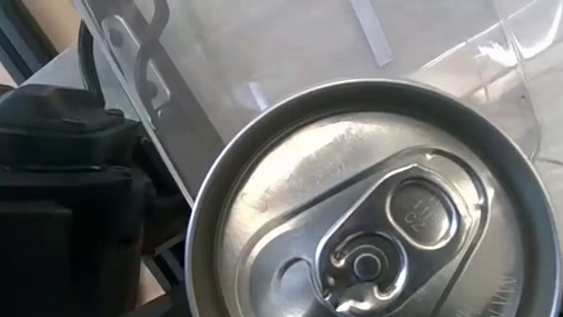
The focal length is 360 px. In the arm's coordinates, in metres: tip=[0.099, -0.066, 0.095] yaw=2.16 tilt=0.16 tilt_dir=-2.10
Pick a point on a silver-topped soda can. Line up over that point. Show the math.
Silver-topped soda can: at (371, 245)
Going straight down, the gripper lands at: (366, 266)
Offset right in the image: about 0.001 m
Offset up in the image: about 0.019 m
Image right, in the arm's axes = (cos(yaw), sin(yaw)) = (cos(2.16), sin(2.16)) = (-0.556, 0.831)
Image up, in the arm's axes = (-sin(yaw), cos(yaw)) = (-0.831, -0.556)
Move = offset right * image right + offset up * image up = 0.001 * (-0.556, 0.831) + 0.019 * (-0.831, -0.556) = (-0.016, -0.010) m
Target = tip + move = (0.099, -0.066) + (-0.016, -0.010) = (0.083, -0.076) m
Length of the move = sqrt((-0.016)^2 + (-0.010)^2) = 0.019 m
Already lined up (within 0.02 m)? 0.019 < 0.02, so yes
